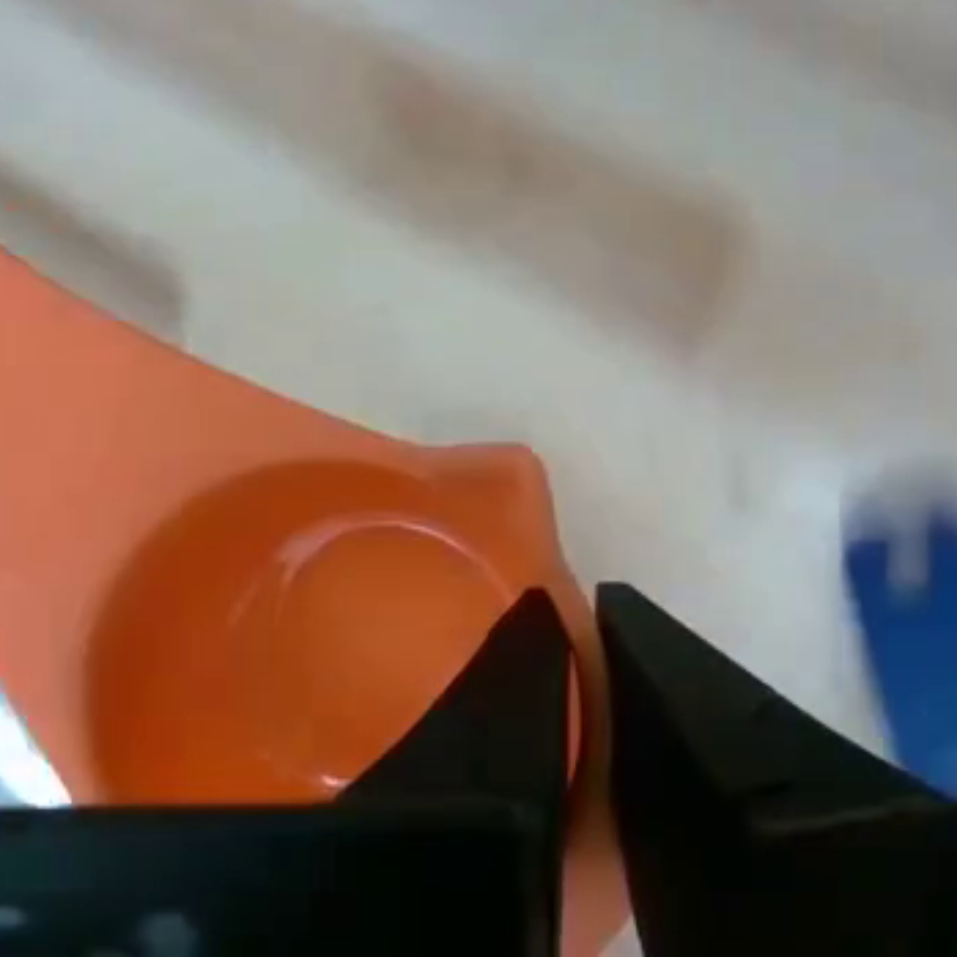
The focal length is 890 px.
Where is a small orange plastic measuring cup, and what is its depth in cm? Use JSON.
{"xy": [228, 571], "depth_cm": 11.1}
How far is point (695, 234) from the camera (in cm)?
20.2
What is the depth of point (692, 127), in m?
0.20
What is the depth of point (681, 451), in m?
0.22
